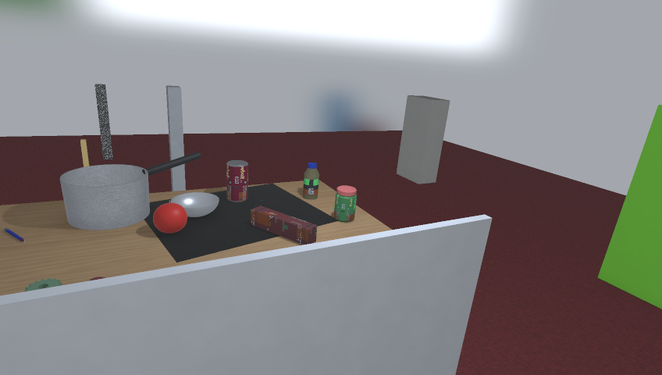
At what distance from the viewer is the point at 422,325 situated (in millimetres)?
806

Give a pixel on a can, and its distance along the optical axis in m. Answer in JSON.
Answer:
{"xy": [236, 180], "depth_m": 1.169}

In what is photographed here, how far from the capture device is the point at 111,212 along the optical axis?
942mm

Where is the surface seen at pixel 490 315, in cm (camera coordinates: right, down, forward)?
(79.2, 63.4, 187.9)

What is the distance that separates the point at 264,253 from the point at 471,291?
51.8 cm

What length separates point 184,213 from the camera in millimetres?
955

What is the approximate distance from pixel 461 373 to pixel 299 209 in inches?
38.05

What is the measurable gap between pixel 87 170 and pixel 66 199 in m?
0.142

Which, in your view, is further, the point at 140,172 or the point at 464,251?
the point at 140,172

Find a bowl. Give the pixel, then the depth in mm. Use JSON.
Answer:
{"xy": [197, 202], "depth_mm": 1130}

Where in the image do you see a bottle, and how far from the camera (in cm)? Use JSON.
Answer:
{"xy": [311, 182], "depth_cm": 125.0}

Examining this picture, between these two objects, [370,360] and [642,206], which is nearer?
[370,360]

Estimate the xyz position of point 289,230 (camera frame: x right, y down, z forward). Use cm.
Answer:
(-10.7, 10.9, 97.3)

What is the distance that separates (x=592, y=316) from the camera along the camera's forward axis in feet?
6.374

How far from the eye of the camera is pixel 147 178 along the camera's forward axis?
102.3 cm

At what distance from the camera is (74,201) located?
3.020ft

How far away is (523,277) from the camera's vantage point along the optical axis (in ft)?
7.398

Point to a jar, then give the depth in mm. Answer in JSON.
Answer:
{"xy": [345, 203], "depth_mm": 1091}

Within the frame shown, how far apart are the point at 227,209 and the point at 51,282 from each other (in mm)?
491

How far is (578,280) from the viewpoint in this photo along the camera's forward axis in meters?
2.273

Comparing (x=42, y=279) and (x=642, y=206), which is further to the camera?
(x=642, y=206)
